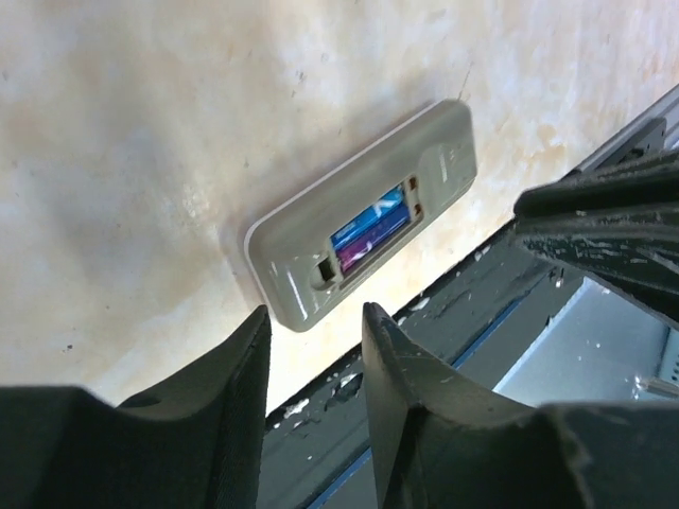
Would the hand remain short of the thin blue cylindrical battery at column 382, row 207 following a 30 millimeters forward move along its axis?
yep
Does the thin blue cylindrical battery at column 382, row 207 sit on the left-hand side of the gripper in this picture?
nope
